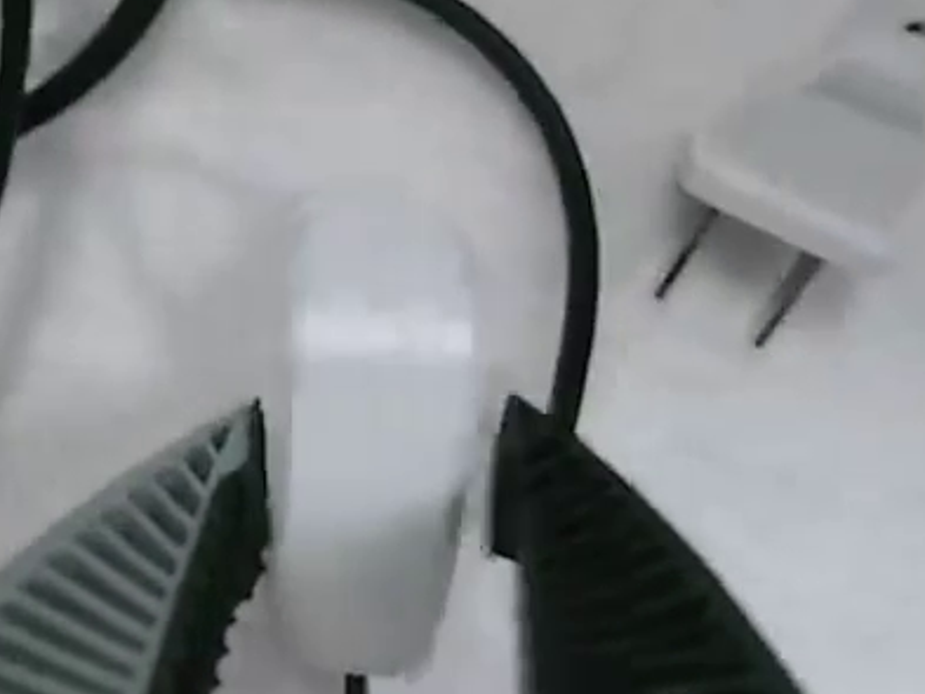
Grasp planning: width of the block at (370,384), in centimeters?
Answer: 1.9 cm
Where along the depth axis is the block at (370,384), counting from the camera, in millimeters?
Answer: 102 mm
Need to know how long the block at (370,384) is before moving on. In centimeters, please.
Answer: 5.5 cm
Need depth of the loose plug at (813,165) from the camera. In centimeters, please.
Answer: 11.3 cm
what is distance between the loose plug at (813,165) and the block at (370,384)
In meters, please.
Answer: 0.053 m
